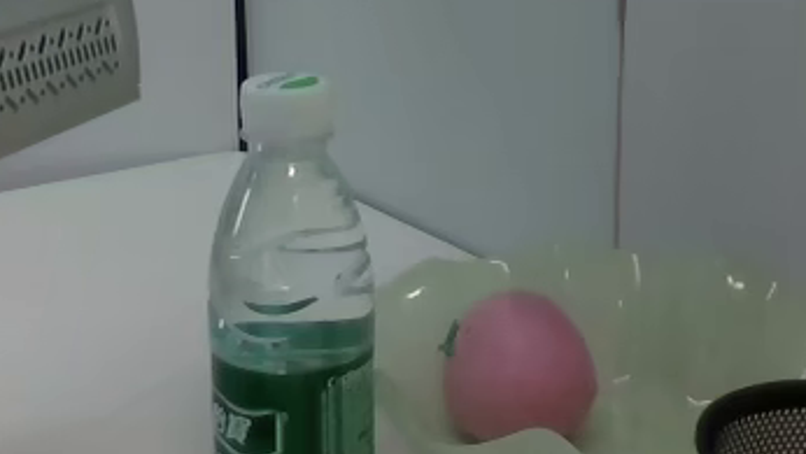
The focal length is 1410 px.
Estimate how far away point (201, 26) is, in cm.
102.7
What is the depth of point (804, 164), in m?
0.611
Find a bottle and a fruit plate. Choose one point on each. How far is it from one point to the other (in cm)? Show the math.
Bottle: pixel (290, 259), depth ≈ 48.8 cm
Fruit plate: pixel (683, 331), depth ≈ 64.7 cm
Difference in the image plane ≈ 18.3 cm
Depth difference = 64.7 − 48.8 = 15.9 cm
Distance = √(difference in the image plane² + depth difference²) = √(18.3² + 15.9²) = 24.2 cm
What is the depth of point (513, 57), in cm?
77.4
